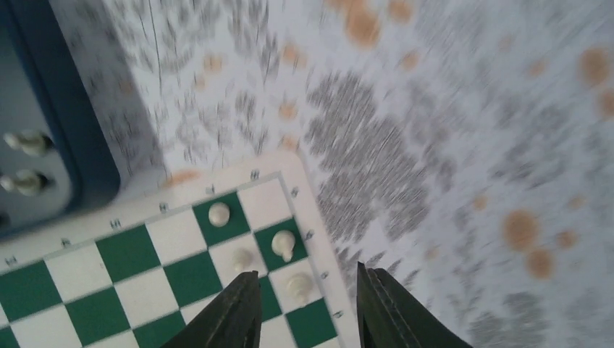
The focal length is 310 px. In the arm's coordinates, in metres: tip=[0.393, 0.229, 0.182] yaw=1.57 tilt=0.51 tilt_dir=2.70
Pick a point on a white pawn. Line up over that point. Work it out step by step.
White pawn: at (282, 244)
Where the gripper would land: (271, 221)
Offset right in the picture ≈ 0.009 m
Offset up in the picture ≈ -0.017 m
Picture right, in the arm's axes = (cos(yaw), sin(yaw)) = (cos(1.57), sin(1.57)) = (0.001, 1.000)
Picture up, in the arm's axes = (-sin(yaw), cos(yaw)) = (-1.000, 0.001)
Move = offset right × picture right + offset up × picture up = 0.009 × (0.001, 1.000) + (-0.017) × (-1.000, 0.001) = (0.017, 0.009) m
New position = tip + move = (0.393, 0.229) + (0.017, 0.009) = (0.410, 0.238) m
Length of the move = √(0.017² + 0.009²) = 0.019 m
Lined up already (within 0.02 m)? 0.019 < 0.02, so yes
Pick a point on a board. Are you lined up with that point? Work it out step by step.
Board: at (111, 275)
Where the gripper would land: (271, 221)
Offset right in the picture ≈ -0.122 m
Offset up in the picture ≈ -0.038 m
Picture right, in the arm's axes = (cos(yaw), sin(yaw)) = (cos(1.57), sin(1.57)) = (0.001, 1.000)
Picture up, in the arm's axes = (-sin(yaw), cos(yaw)) = (-1.000, 0.001)
Move = offset right × picture right + offset up × picture up = -0.122 × (0.001, 1.000) + (-0.038) × (-1.000, 0.001) = (0.038, -0.122) m
New position = tip + move = (0.393, 0.229) + (0.038, -0.122) = (0.431, 0.107) m
Length of the move = √(0.038² + (-0.122)²) = 0.128 m
Lined up (within 0.02 m)? 0.128 ≥ 0.02, so no
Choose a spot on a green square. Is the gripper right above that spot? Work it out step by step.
Green square: at (28, 291)
Where the gripper would land: (271, 221)
Offset right in the picture ≈ -0.178 m
Offset up in the picture ≈ -0.046 m
Picture right, in the arm's axes = (cos(yaw), sin(yaw)) = (cos(1.57), sin(1.57)) = (0.001, 1.000)
Picture up, in the arm's axes = (-sin(yaw), cos(yaw)) = (-1.000, 0.001)
Move = offset right × picture right + offset up × picture up = -0.178 × (0.001, 1.000) + (-0.046) × (-1.000, 0.001) = (0.046, -0.178) m
New position = tip + move = (0.393, 0.229) + (0.046, -0.178) = (0.439, 0.051) m
Length of the move = √(0.046² + (-0.178)²) = 0.184 m
Lined up (within 0.02 m)? 0.184 ≥ 0.02, so no
